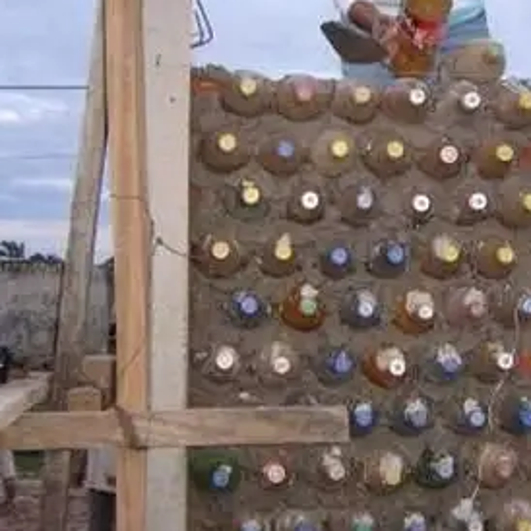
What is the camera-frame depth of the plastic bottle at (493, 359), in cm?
462.9
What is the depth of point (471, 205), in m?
4.656
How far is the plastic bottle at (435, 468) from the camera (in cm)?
459.0
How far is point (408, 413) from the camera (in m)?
4.570
